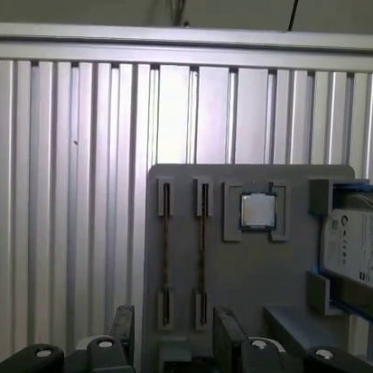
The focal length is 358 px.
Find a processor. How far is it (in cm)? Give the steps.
Position in the image: (256, 212)
Edge pixels: (257, 228), (258, 192)
Span in pixels = √((258 - 257)² + (228 - 192)²) = 36 px
Actual span ≈ 3.5 cm
Distance from the camera = focal length × actual span / span in pixels = 358 × 3.5 / 36 = 34.8 cm
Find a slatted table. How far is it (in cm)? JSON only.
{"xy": [41, 212], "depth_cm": 35.9}
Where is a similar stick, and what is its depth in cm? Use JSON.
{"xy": [202, 257], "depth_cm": 35.3}
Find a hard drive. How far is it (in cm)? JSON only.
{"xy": [369, 251], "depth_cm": 27.8}
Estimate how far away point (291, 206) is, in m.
0.354
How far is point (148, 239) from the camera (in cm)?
35.8
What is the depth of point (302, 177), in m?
0.354
